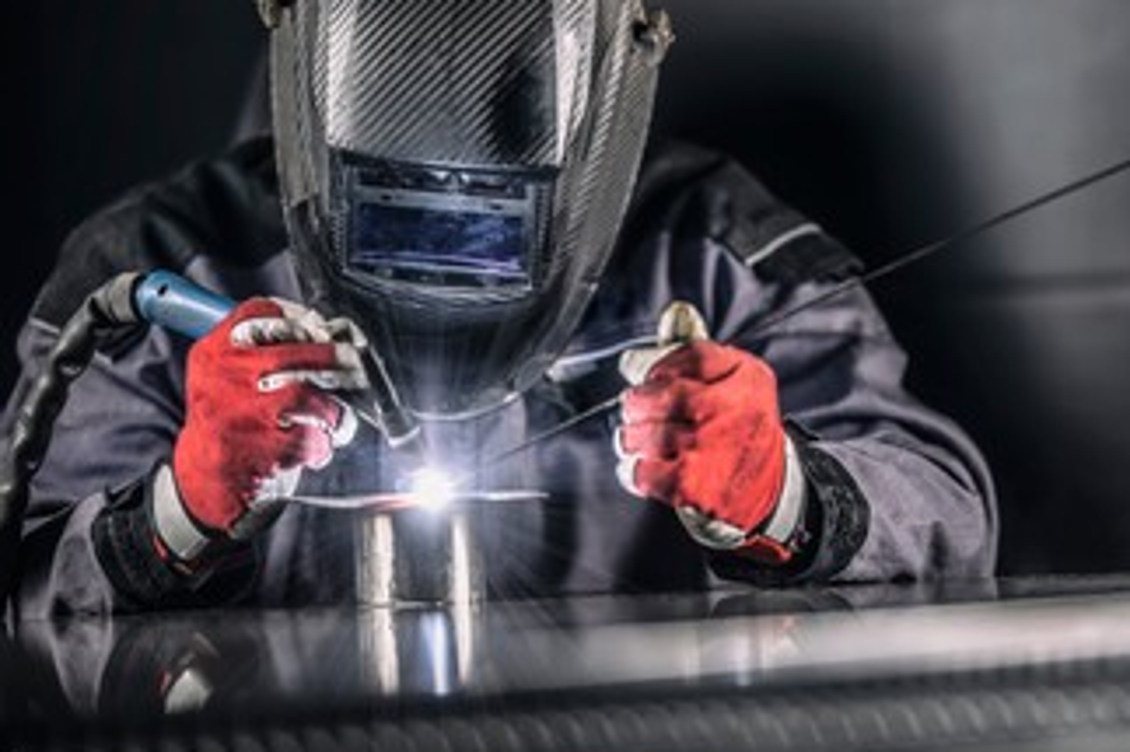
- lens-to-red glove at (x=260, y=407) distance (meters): 2.01
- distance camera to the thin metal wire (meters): 2.04
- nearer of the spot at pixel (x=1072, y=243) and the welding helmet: welding helmet
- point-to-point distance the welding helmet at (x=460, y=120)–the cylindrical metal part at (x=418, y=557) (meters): 0.24
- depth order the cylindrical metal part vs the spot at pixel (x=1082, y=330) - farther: spot at pixel (x=1082, y=330)
